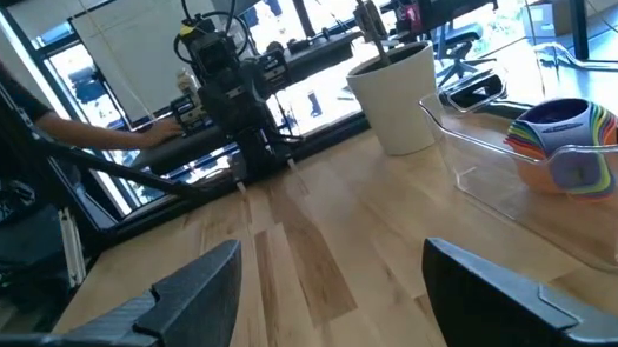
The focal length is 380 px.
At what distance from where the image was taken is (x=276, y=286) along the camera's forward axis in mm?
413

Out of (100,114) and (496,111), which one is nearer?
(496,111)

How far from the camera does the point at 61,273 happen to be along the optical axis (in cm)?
74.0

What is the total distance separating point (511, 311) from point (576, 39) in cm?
419.5

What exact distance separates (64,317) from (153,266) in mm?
144

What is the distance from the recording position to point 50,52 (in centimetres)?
340.6

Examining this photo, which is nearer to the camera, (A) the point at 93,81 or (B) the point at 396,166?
(B) the point at 396,166

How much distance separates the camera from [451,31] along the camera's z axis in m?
3.65

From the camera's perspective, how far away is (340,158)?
0.69 m

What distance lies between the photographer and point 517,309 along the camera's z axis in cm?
6.7

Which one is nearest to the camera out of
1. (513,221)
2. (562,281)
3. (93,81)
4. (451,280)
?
(451,280)

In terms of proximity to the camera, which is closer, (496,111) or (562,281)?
(562,281)

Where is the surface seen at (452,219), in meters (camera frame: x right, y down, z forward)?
(0.150, 0.048, 0.401)

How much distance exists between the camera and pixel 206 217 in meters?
0.69

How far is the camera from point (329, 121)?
839mm

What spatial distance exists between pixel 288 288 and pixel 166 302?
1.152 ft

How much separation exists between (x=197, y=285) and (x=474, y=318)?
5.8cm

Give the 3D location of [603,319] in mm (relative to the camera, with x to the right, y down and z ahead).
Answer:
(50, 25, 64)

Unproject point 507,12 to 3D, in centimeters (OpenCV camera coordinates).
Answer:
(184.4, -149.5, 362.5)

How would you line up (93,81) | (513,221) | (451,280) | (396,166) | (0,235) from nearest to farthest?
(451,280), (513,221), (396,166), (0,235), (93,81)

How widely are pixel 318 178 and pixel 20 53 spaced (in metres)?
3.81

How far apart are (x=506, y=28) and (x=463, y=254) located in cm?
424.1

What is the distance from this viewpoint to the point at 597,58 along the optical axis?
3.03 meters
